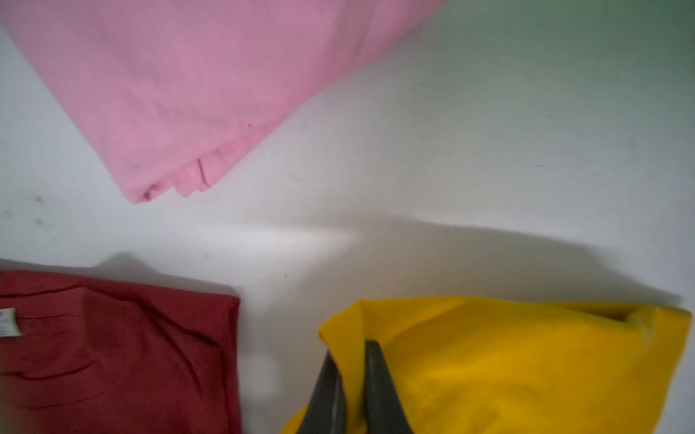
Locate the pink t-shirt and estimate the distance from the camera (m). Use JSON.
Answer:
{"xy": [180, 87], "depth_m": 0.116}

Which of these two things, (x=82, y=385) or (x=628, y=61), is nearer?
(x=628, y=61)

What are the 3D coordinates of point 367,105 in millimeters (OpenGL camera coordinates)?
(10, 53, -126)

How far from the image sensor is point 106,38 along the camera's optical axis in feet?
0.37

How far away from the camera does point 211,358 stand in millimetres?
152

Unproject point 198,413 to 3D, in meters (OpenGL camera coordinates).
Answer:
(-0.101, -0.124, -0.163)

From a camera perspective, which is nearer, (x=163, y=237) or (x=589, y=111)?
(x=589, y=111)

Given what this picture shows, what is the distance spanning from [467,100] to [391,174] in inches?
1.98

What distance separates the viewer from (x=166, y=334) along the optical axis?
5.88 inches

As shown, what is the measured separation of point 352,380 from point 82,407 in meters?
0.22

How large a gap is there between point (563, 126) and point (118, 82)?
21.9 centimetres

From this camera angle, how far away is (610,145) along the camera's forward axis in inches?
4.81

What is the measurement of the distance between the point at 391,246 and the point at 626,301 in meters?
0.13

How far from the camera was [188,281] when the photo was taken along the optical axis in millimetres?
155

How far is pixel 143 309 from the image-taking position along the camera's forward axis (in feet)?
0.48

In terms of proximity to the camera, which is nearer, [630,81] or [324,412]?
[324,412]

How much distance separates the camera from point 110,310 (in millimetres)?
144

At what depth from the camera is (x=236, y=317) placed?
154mm

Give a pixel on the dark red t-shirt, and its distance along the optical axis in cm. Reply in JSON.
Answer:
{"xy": [112, 349], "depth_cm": 15.3}
